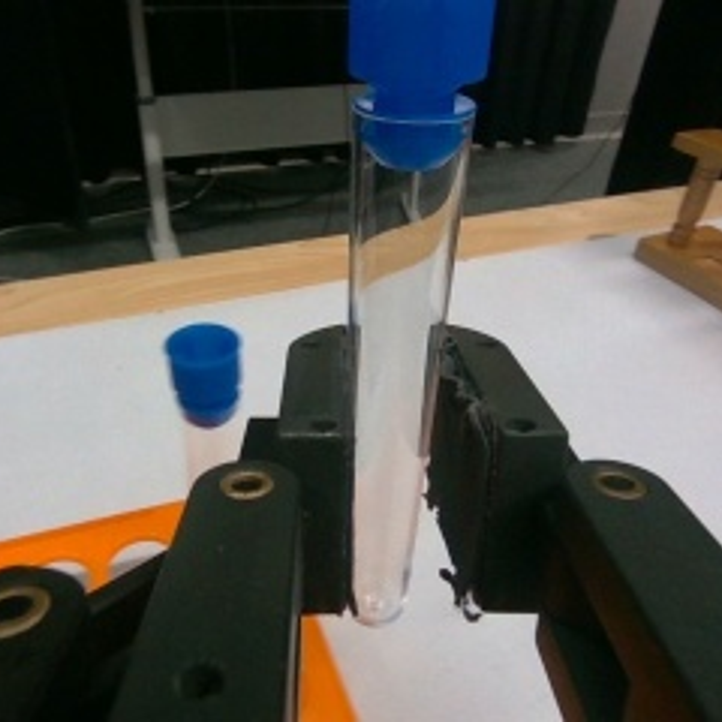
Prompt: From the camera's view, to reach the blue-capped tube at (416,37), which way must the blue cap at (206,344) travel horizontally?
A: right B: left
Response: A: right

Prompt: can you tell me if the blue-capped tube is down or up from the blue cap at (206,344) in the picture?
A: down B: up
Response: B: up

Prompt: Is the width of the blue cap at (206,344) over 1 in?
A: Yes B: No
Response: B: No

